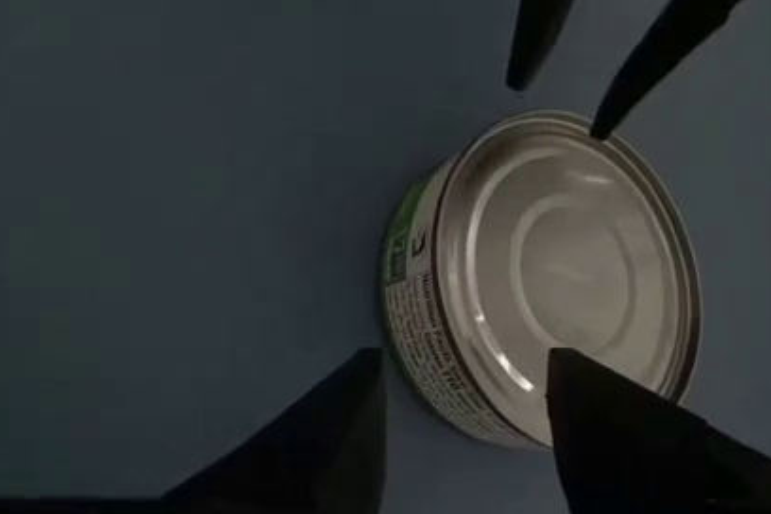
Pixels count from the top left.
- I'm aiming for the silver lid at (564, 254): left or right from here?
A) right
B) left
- A
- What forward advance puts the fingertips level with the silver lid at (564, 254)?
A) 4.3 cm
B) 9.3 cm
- A
